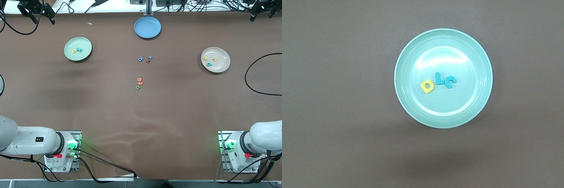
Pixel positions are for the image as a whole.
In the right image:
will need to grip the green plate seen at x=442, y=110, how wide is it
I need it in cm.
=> 20.0 centimeters
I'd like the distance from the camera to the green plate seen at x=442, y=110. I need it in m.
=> 0.494 meters
